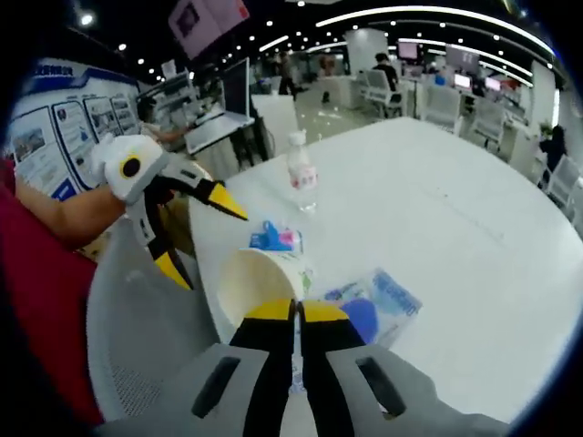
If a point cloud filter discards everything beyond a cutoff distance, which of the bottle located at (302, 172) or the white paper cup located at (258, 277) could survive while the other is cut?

the white paper cup

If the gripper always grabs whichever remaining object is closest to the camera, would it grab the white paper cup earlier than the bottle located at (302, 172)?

yes

